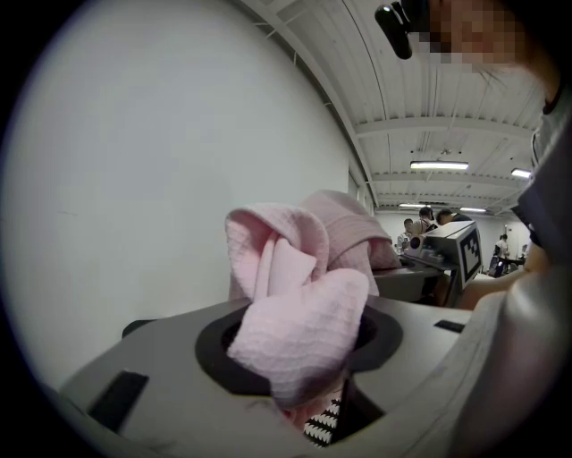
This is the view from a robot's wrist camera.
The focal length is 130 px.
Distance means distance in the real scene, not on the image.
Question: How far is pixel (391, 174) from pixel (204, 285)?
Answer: 4.48 meters.

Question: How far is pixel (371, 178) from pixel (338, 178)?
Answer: 2.28 meters.

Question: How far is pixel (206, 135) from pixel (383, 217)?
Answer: 5.50 meters.

